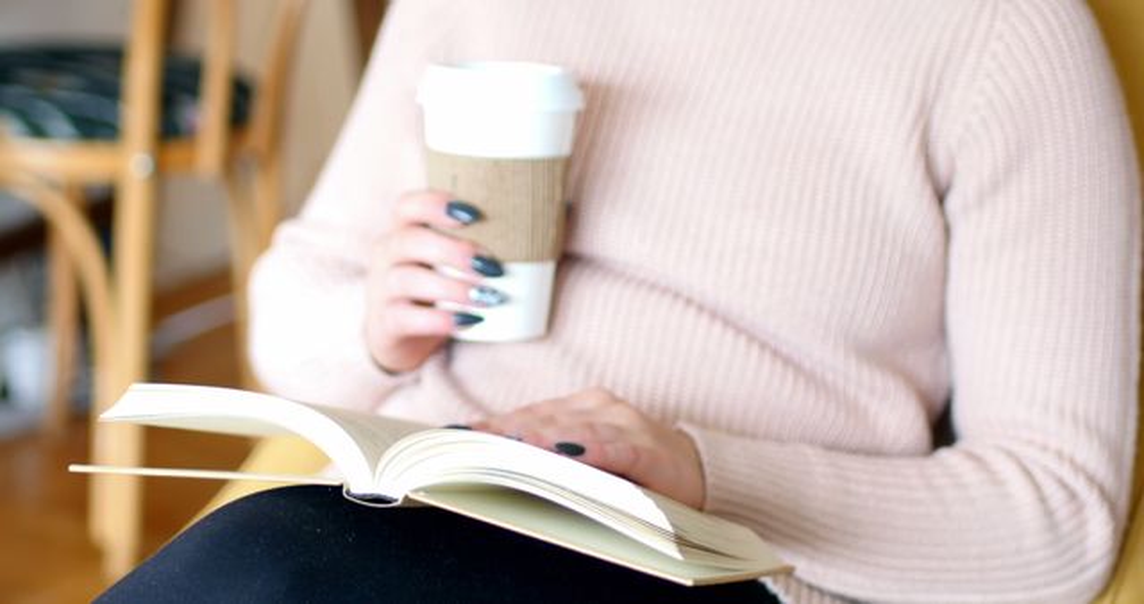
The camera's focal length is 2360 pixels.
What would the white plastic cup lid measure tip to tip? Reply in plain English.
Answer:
The true length of the white plastic cup lid, not its pixel size, is 7.9 cm.
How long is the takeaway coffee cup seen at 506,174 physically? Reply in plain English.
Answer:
Measured end to end, the takeaway coffee cup seen at 506,174 is approximately 14.0 cm.
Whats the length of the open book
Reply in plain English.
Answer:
At its longest, the open book measures roughly 30.0 cm.
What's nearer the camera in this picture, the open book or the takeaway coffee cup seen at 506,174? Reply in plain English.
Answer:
Comparing the open book with the takeaway coffee cup seen at 506,174, the nearer to the camera is the open book.
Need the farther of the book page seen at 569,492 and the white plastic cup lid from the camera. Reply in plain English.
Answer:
In this photo, of the book page seen at 569,492 and the white plastic cup lid, the more distant one is the white plastic cup lid.
